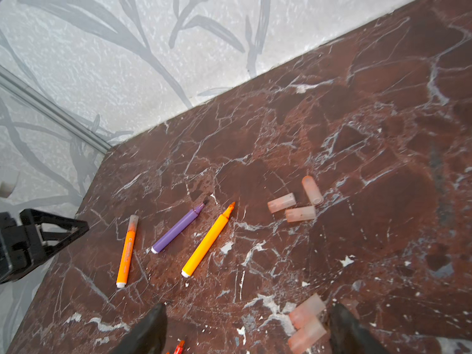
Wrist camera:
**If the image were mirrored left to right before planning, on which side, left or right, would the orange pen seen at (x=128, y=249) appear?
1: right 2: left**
1

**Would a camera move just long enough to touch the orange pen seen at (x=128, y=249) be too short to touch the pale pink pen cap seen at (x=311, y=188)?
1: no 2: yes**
1

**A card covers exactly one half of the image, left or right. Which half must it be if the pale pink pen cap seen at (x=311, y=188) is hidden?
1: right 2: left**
1

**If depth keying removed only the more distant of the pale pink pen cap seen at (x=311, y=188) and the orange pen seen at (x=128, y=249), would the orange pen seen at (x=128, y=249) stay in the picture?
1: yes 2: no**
2

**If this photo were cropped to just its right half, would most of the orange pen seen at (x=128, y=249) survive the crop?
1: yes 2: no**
2

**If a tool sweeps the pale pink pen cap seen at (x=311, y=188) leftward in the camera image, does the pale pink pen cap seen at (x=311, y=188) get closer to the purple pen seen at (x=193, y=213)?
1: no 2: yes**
2

